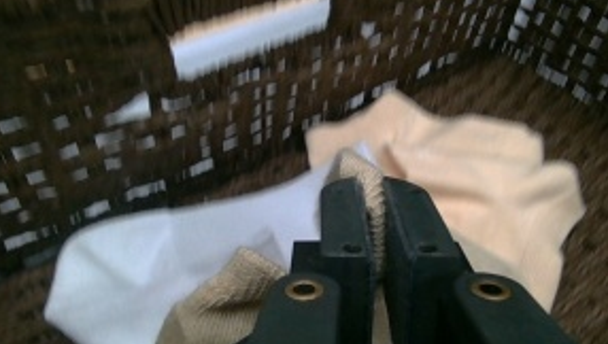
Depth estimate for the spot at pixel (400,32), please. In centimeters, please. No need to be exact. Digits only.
24

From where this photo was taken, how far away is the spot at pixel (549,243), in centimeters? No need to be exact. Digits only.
20

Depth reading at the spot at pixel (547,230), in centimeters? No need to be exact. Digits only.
20

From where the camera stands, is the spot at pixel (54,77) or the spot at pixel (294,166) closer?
spot at pixel (54,77)

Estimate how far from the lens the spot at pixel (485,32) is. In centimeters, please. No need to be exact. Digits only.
29

